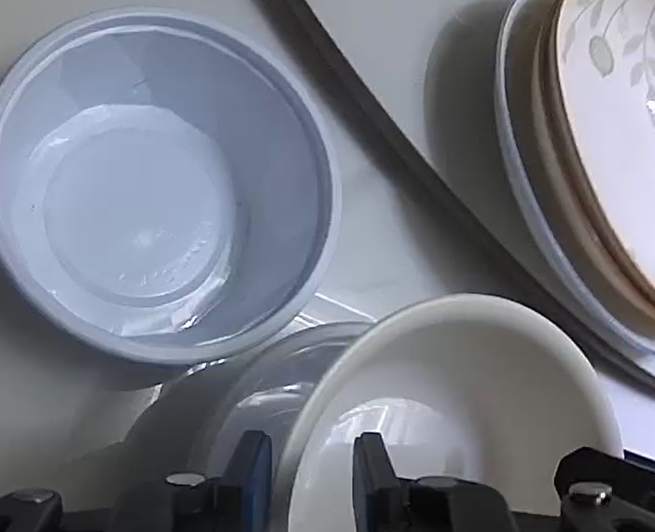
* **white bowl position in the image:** (x=449, y=392)
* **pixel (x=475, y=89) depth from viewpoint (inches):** 13
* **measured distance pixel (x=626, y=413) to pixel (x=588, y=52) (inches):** 7
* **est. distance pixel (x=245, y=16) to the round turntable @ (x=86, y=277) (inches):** round turntable not found
